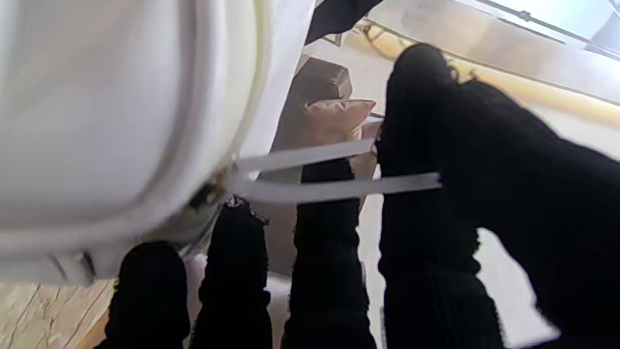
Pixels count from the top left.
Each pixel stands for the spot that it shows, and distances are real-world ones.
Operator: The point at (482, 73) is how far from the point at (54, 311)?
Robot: 96.5 centimeters.
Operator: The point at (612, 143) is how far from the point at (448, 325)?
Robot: 100.9 centimeters.
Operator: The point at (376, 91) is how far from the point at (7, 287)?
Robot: 74.0 centimeters.
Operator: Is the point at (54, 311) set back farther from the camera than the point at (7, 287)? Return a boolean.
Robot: True
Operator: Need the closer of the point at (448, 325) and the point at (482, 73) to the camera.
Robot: The point at (448, 325).
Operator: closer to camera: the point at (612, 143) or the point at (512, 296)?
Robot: The point at (512, 296).
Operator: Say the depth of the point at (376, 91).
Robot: 91.1 centimeters.
